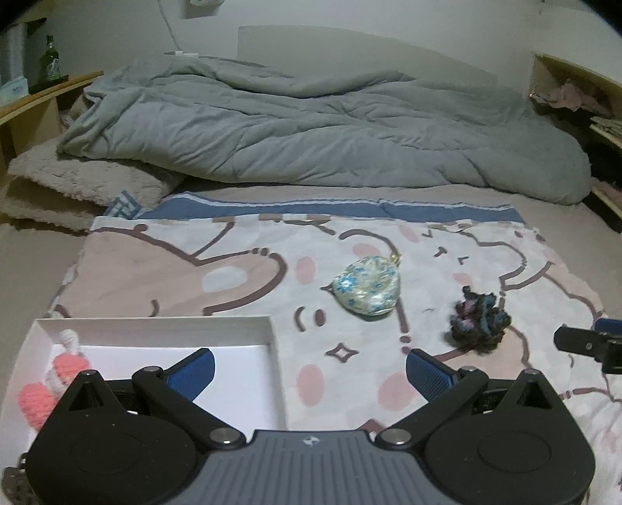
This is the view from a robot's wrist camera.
[request] Tell me the distance between the white box at x=156, y=324 and the surface at x=383, y=485. (in inches) Reply in plain English.
[reply] I get 11.5 in.
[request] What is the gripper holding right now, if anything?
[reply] The gripper is open and isn't holding anything.
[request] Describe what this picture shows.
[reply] A black gripper with blue pads faces a bed with a cartoon-print blanket, a white open box, a shiny teardrop-shaped ornament, a dark crinkled object and a bunched-up grey duvet at the back.
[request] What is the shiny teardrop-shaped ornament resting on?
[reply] It is resting on the blanket with the cartoon print.
[request] Of the surface at x=250, y=179 and the white box at x=156, y=324, which one is farther from the camera? Reply in plain English.
[reply] The surface at x=250, y=179.
[request] Give an estimate of the distance between the surface at x=318, y=216 and the surface at x=250, y=179. (in inches) Reply in plain English.
[reply] They're about 8.5 in apart.
[request] Going by depth from the camera, is the surface at x=131, y=290 the nearer one relative to the surface at x=383, y=485? Answer yes or no.
[reply] No
